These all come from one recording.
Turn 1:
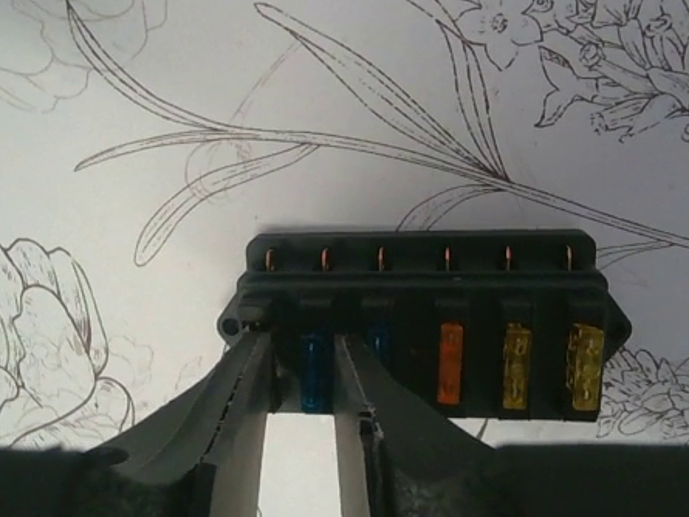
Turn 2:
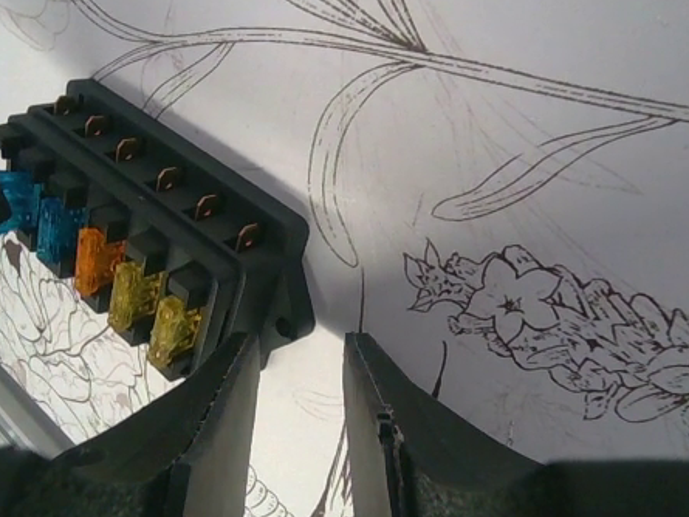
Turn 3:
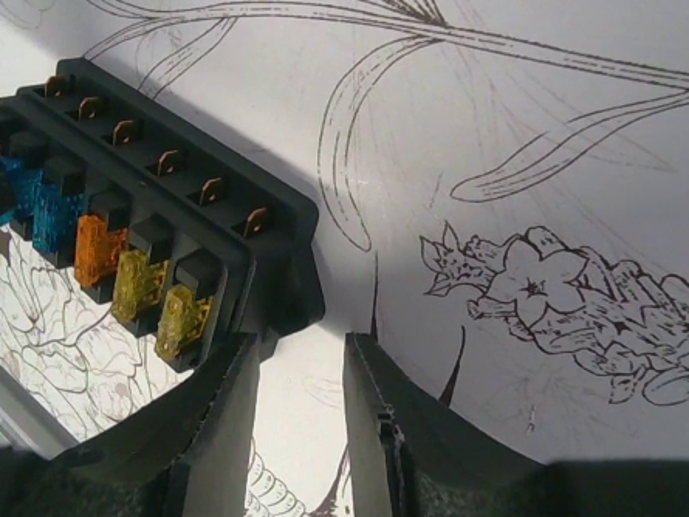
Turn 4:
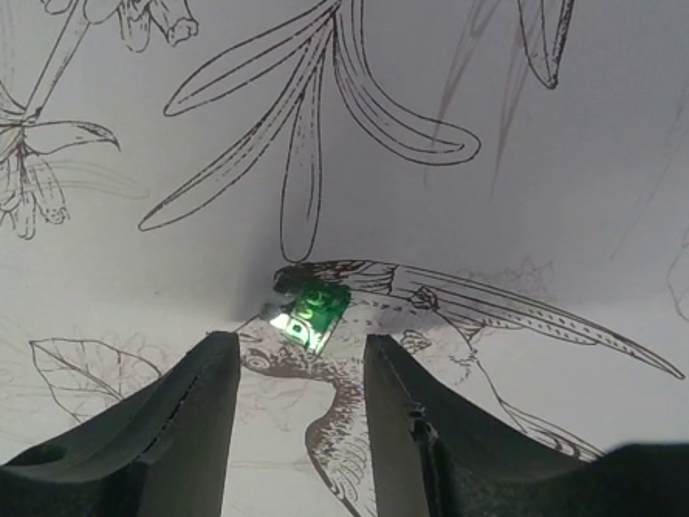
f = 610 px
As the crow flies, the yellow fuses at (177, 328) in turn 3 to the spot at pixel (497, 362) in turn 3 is 2.8 inches.
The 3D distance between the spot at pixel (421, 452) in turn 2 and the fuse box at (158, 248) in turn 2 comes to 3.6 inches.
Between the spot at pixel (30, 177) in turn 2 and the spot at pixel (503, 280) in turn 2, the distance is 5.1 inches.
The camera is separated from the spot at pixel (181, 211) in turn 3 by 5.6 inches.
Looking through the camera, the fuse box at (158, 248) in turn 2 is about 5.7 inches away.
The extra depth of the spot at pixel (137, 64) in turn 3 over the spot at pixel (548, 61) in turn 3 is 2.2 inches.
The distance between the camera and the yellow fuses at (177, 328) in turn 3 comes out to 5.3 inches.
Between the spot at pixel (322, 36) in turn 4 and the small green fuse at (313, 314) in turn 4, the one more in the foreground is the spot at pixel (322, 36) in turn 4.
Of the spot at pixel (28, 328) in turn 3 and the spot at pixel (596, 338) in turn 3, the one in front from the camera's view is the spot at pixel (596, 338) in turn 3.
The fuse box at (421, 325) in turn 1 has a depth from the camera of 5.9 inches.
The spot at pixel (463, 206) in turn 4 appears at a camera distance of 5.7 inches.
